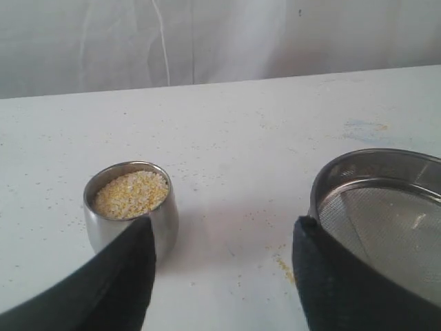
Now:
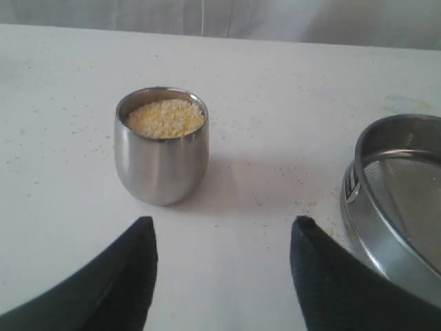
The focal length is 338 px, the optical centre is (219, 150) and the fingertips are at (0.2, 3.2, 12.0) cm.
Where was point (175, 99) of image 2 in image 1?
[140, 171]
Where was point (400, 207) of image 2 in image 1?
[363, 237]
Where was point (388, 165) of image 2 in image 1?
[349, 197]
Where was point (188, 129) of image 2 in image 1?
[153, 202]
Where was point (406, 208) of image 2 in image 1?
[368, 238]
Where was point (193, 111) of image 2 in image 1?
[158, 182]
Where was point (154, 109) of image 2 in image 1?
[120, 185]
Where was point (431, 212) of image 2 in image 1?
[391, 239]
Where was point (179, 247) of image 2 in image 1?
[160, 312]
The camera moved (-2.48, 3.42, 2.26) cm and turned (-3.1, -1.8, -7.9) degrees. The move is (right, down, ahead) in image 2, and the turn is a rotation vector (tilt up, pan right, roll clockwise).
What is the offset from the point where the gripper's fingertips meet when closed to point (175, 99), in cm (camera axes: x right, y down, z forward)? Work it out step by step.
Same point in image 1: (140, 171)
Lens distortion: small
With the camera's turn undone = (140, 171) rotated by (3.1, 1.8, 7.9) degrees = (150, 142)
Shift in y = 142 - 99 = 43 px
Pixels from centre = 142 - 150 = -8 px
Depth = (focal length · move down - pixels from centre · move ahead) / shift = (338 · 3.42 - (-8) · 2.26) / 43 = (1155.96 - (-18.08)) / 43 = 1174.04 / 43 = 27.3 cm
Right of the camera = (x - centre x) · depth / focal length = (175 - 219) · 27.3 / 338 = -3.6 cm
Down from the camera = (y - centre y) · depth / focal length = (99 - 150) · 27.3 / 338 = -4.1 cm
From the fingertips = (right, down, depth) - fingertips = (-3.6, -4.1, 27.3) - (0.2, 3.2, 12.0) = (-3.8, -7.3, 15.3) cm
Would the fingertips close on that exact spot? no
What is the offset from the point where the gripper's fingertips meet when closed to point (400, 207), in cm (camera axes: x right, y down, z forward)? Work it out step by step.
Same point in image 1: (363, 237)
Lens distortion: small
With the camera's turn undone = (363, 237) rotated by (3.1, 1.8, 7.9) degrees = (361, 238)
Shift in x = 361 - 400 = -39 px
Pixels from centre = 361 - 219 = 142 px
Depth = (focal length · move right - pixels from centre · move ahead) / shift = (338 · (-2.48) - 142 · 2.26) / (-39) = (-838.24 - 320.92) / (-39) = -1159.16 / (-39) = 29.7 cm
Right of the camera ≈ 15.7 cm
Down from the camera ≈ 4.9 cm
From the fingertips = (right, down, depth) - fingertips = (15.7, 4.9, 29.7) - (0.2, 3.2, 12.0) = (15.5, 1.7, 17.7) cm
Would the fingertips close on that exact spot? no
